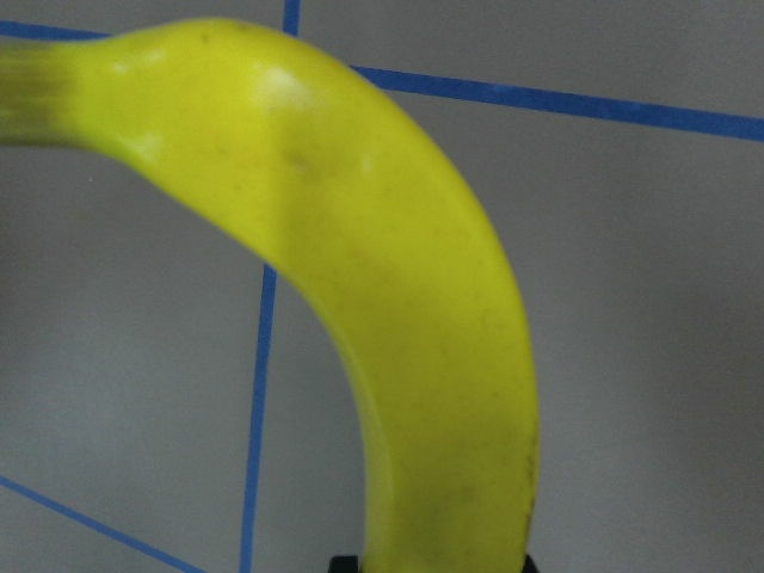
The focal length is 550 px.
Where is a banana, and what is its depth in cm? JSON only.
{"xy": [264, 134], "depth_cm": 8.3}
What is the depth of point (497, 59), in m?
0.286
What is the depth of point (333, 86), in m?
0.084
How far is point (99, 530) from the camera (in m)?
0.489
